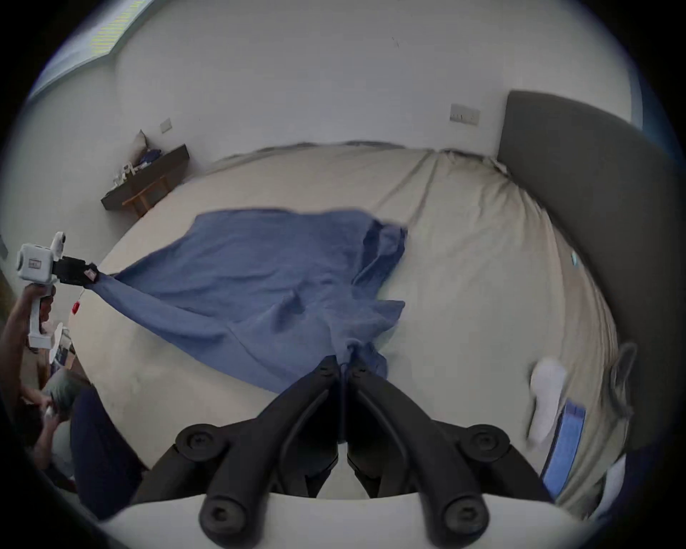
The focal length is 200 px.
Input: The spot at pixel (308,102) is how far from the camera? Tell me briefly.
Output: Close to 35.3 inches.
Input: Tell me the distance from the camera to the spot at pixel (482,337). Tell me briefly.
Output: Roughly 9.9 inches.
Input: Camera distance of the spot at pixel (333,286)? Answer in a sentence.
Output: Its depth is about 11.8 inches.
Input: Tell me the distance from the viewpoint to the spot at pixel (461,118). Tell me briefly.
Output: Depth: 31.1 inches.
